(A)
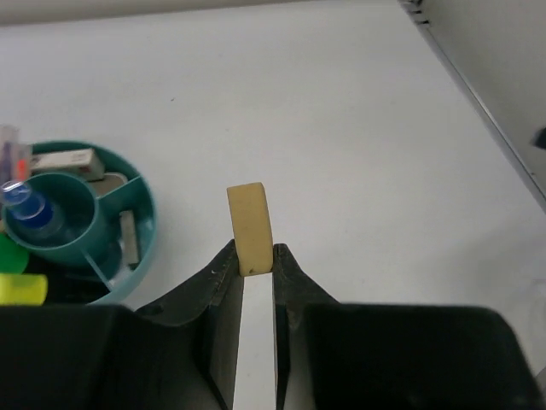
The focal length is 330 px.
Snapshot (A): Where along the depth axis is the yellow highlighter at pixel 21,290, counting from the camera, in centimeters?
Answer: Around 22.9 centimetres
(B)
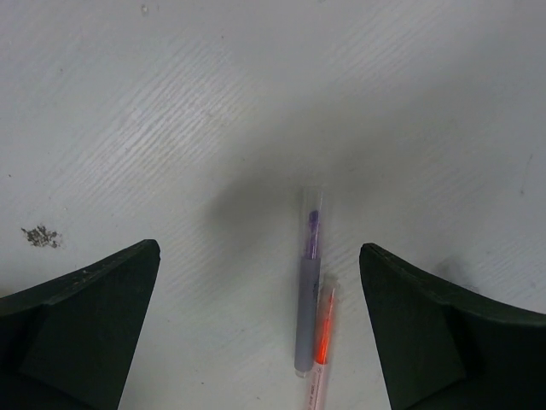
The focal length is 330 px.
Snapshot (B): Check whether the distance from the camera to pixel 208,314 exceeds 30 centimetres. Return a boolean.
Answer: False
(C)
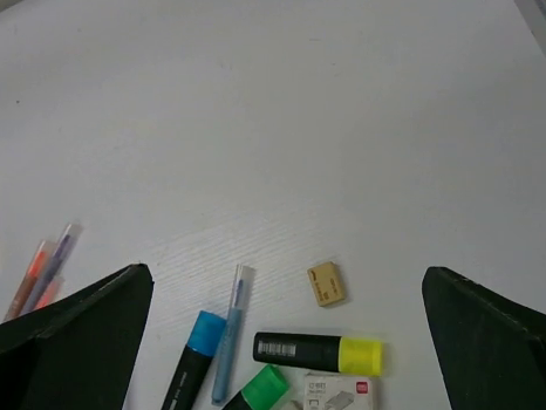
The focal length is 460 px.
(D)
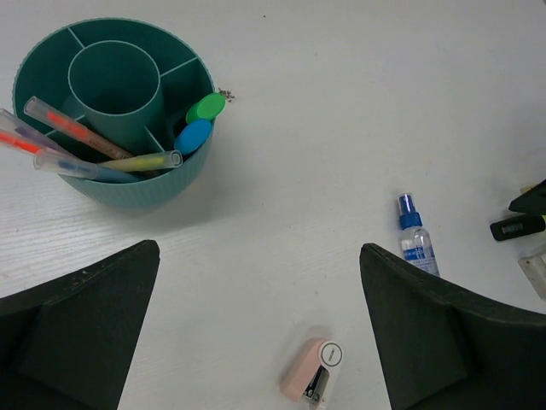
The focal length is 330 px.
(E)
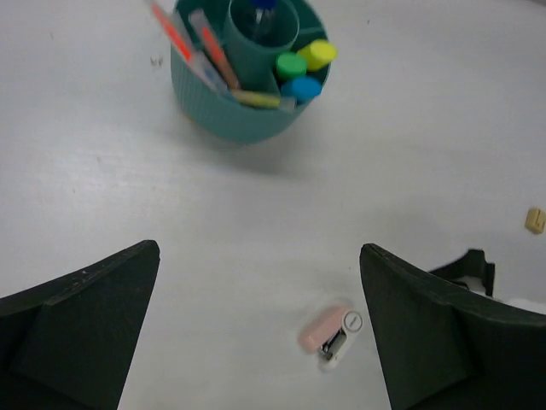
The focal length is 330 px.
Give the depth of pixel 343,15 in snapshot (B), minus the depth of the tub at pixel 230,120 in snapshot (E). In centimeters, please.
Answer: -14.2 centimetres
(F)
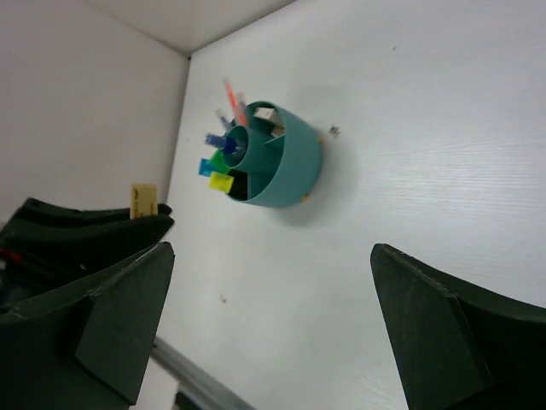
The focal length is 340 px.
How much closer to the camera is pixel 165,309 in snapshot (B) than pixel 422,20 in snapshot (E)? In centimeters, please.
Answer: 31.4 centimetres
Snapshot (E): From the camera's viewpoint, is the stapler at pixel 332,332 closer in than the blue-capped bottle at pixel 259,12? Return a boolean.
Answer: False
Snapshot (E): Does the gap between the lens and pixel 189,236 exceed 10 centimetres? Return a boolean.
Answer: True
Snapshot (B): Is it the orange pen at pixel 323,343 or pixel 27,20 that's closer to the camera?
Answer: Pixel 27,20
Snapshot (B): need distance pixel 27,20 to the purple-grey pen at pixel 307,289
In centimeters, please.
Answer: Around 19.7 centimetres
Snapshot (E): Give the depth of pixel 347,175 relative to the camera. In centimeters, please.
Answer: Around 41.2 centimetres
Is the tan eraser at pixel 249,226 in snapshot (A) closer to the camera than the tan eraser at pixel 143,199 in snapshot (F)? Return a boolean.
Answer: True
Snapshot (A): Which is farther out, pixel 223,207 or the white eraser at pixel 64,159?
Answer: Pixel 223,207
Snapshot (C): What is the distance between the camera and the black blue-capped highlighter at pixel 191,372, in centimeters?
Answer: Around 38.5 centimetres
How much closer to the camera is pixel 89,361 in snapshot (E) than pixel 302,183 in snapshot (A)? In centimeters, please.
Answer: 36.4 centimetres
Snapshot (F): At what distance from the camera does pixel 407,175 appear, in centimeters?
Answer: Around 40.6 centimetres
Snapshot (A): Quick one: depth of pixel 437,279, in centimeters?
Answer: Around 46.6 centimetres
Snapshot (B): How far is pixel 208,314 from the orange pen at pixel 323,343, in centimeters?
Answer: Around 7.3 centimetres
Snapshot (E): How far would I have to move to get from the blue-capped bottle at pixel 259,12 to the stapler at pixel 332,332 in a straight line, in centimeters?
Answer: Around 30.9 centimetres
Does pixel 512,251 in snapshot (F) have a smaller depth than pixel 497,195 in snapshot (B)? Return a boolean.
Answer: False
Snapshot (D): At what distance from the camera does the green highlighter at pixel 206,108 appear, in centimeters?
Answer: Around 25.5 centimetres
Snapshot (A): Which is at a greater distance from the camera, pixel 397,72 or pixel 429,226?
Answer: Pixel 397,72
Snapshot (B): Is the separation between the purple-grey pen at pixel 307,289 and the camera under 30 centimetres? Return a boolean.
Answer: True
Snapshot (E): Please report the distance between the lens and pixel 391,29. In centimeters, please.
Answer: Around 49.2 centimetres
